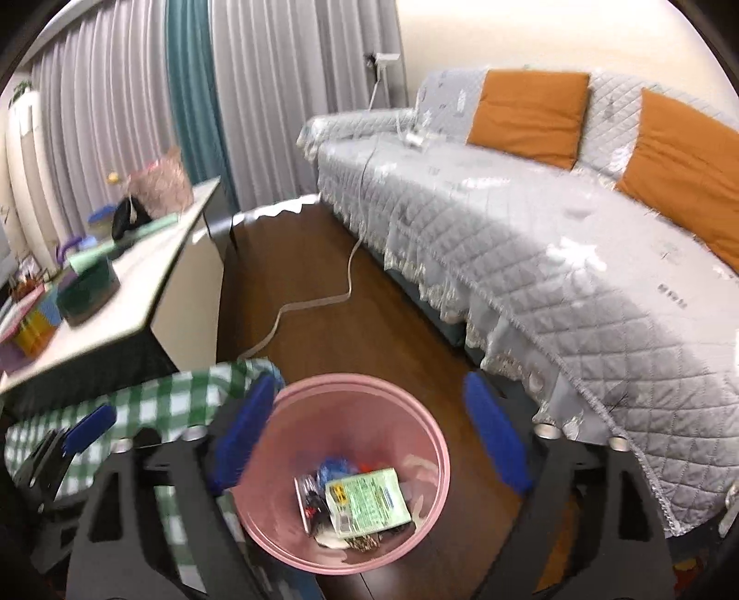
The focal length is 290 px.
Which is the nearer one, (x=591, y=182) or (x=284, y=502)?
(x=284, y=502)

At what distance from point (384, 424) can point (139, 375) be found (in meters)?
0.369

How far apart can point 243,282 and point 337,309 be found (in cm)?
48.6

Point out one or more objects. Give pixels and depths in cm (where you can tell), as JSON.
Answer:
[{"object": "pale green printed packet", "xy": [366, 505], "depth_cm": 34.9}, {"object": "glossy wood floor", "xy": [333, 333], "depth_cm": 82.4}, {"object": "flat white cable", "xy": [319, 303]}, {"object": "crumpled blue wrapper", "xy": [334, 468], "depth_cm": 41.2}, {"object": "quilted grey sofa cover", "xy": [530, 240], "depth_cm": 34.3}]

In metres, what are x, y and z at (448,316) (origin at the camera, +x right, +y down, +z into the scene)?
(0.171, 0.028, 0.594)

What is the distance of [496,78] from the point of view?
31.22 inches

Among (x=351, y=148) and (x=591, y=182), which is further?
(x=351, y=148)

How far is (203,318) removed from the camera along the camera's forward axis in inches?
21.39

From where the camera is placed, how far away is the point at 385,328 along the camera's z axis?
815 millimetres

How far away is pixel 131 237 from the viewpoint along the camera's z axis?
555mm

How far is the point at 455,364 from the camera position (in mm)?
684

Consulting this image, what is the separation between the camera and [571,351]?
0.998ft

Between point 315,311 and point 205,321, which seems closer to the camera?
point 205,321

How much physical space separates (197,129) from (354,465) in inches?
79.33

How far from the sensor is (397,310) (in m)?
0.876

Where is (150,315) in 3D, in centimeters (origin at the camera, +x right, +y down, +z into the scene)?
(-29.9, 1.7, 30.4)

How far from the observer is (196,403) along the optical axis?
0.295 meters

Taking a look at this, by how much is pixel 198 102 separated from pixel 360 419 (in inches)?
80.06
